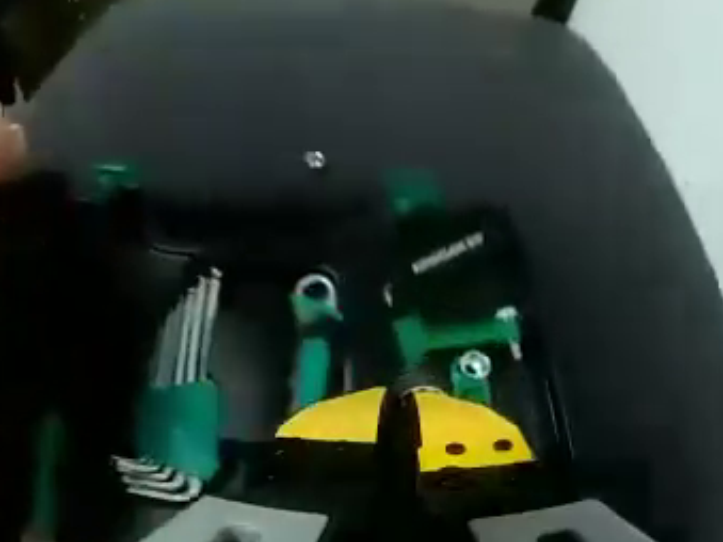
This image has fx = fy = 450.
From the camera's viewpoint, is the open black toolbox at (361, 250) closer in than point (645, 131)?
yes

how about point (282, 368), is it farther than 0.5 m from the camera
no

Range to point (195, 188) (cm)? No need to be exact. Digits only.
31

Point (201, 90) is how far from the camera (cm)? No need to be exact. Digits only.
37

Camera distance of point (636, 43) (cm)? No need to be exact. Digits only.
45

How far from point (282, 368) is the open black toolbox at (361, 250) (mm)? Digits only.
85

